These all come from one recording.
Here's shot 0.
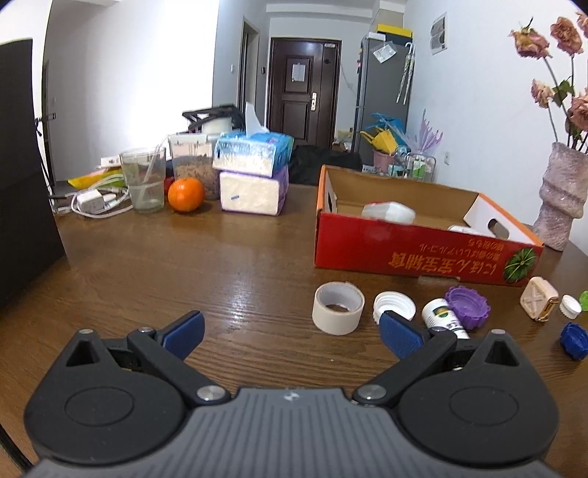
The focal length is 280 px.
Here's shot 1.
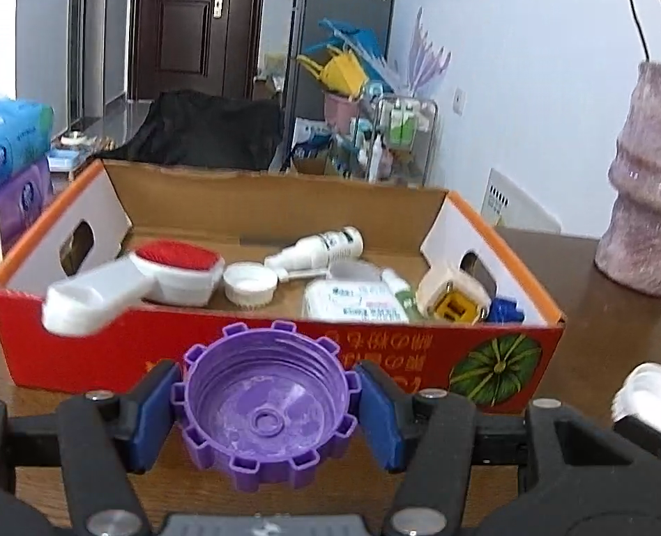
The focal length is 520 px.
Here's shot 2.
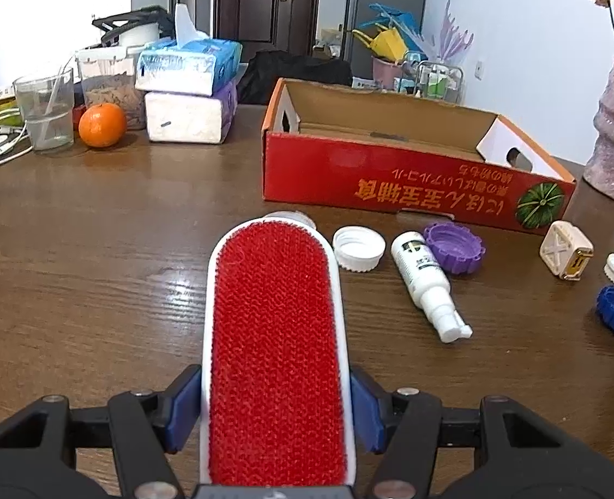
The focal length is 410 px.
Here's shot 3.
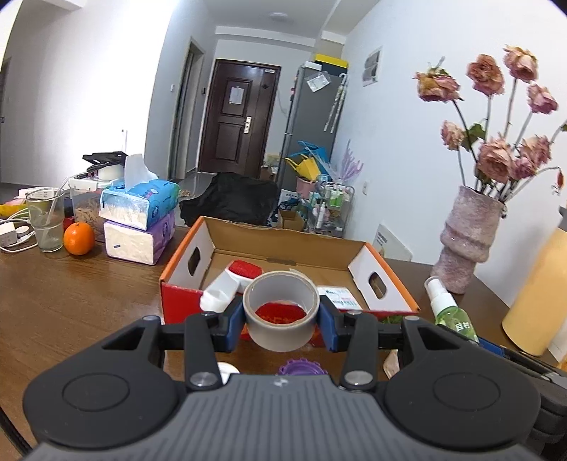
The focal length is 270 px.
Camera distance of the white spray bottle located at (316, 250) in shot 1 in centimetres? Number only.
42.8
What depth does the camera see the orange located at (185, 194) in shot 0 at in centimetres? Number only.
41.5
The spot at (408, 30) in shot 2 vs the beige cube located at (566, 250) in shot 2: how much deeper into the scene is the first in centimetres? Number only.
175.4
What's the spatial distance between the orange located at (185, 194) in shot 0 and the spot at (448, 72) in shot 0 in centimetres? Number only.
205.1
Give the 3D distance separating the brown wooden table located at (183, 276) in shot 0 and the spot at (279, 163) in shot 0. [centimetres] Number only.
24.1
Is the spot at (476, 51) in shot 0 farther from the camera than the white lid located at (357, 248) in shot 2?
yes
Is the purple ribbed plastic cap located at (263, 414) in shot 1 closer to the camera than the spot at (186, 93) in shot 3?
yes
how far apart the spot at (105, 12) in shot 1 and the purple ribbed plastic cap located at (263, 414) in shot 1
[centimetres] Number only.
415.3
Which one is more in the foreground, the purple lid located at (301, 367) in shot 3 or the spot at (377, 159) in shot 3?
purple lid located at (301, 367) in shot 3
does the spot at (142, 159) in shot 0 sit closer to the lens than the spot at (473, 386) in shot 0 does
no
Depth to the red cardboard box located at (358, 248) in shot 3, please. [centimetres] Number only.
51.5
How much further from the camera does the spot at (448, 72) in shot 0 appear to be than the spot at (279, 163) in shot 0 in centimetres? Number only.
103.9
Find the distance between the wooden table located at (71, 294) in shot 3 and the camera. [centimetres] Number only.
28.9
